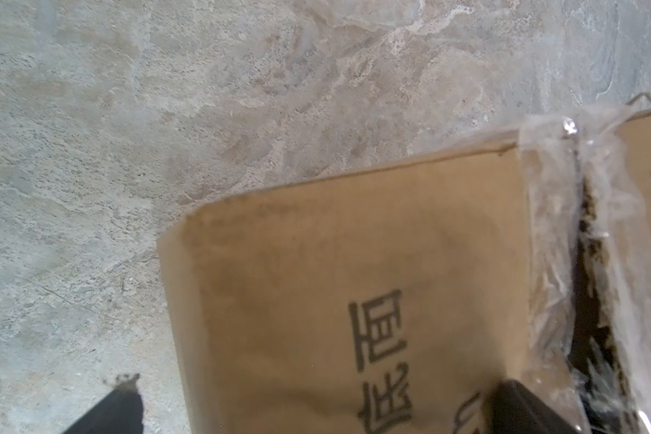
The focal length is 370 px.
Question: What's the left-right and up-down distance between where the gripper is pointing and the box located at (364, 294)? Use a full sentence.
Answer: Relative to where the gripper currently aims, the box located at (364, 294) lies 10 mm to the right and 40 mm up.

